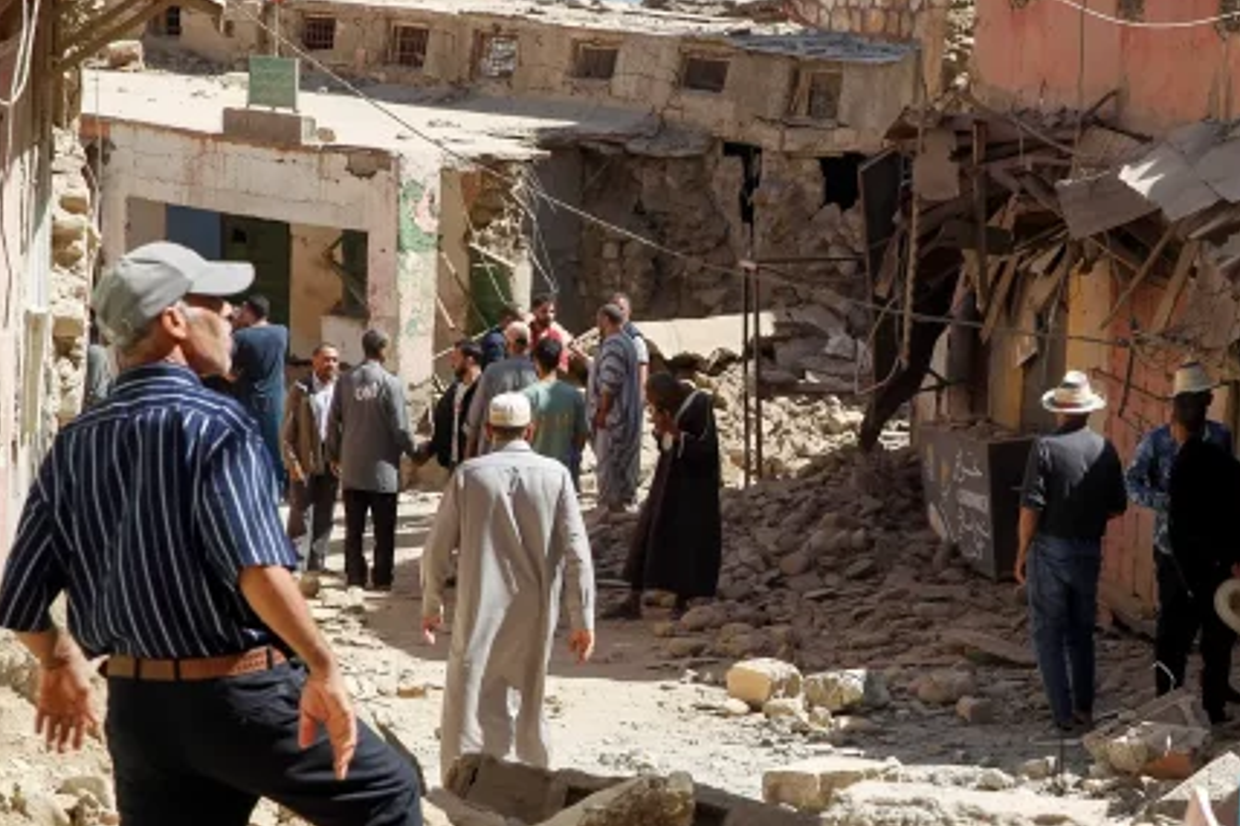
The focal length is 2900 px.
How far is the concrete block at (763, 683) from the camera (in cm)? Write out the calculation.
Endpoints: (724, 681), (801, 681)
Actual size ≈ 35.2 cm
Apparent size = 801 - 724 = 77 px
Depth = focal length · actual size / apparent size = 2900 · 35.2 / 77 = 1325.7 cm
